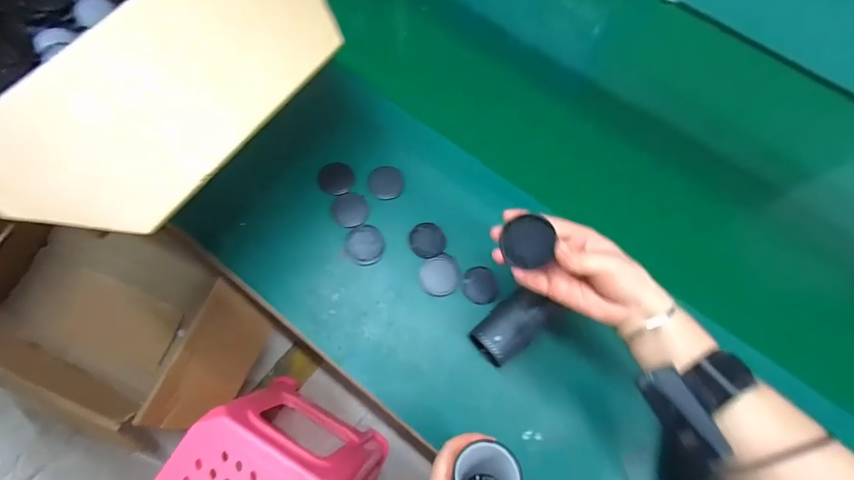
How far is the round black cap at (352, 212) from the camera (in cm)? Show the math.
Edges: (330, 210), (369, 210)
Actual size ≈ 5.4 cm
Size in the image = 369 − 330 = 39 px
Focal length ≈ 410 px
Distance from the camera = focal length × actual size ÷ size in the image = 410 × 5.4 ÷ 39 = 56.8 cm
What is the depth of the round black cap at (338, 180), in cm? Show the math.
Edges: (317, 178), (354, 178)
Actual size ≈ 5.5 cm
Size in the image = 354 − 317 = 37 px
Distance from the camera = focal length × actual size ÷ size in the image = 410 × 5.5 ÷ 37 = 60.9 cm
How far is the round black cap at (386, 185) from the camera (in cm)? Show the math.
Edges: (367, 182), (404, 182)
Actual size ≈ 5.3 cm
Size in the image = 404 − 367 = 37 px
Distance from the camera = focal length × actual size ÷ size in the image = 410 × 5.3 ÷ 37 = 58.7 cm
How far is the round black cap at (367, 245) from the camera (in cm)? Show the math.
Edges: (344, 245), (385, 245)
Actual size ≈ 5.6 cm
Size in the image = 385 − 344 = 41 px
Distance from the camera = focal length × actual size ÷ size in the image = 410 × 5.6 ÷ 41 = 56.0 cm
